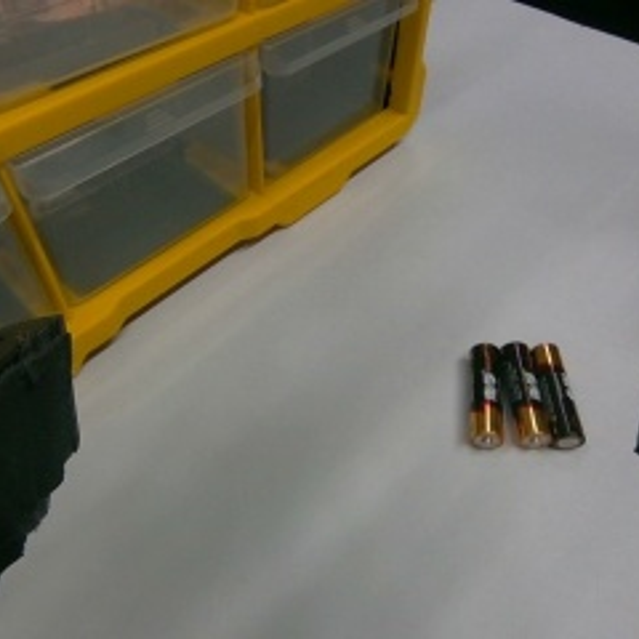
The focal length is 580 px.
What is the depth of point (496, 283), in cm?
31.2
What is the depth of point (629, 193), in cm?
36.5
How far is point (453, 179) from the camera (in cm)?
36.8
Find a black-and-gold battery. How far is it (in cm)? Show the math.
Position in the image: (517, 368)
Edge pixels: (509, 343), (534, 449)
Size in pixels = sqrt((534 - 509)^2 + (449 - 343)^2) = 109 px
True size ≈ 5.0 cm
Distance from the camera = focal length * true size / size in pixels = 580 * 5.0 / 109 = 26.6 cm
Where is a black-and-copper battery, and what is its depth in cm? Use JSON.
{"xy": [568, 435], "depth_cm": 24.0}
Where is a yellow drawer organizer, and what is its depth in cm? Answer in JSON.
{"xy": [254, 59], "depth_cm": 25.3}
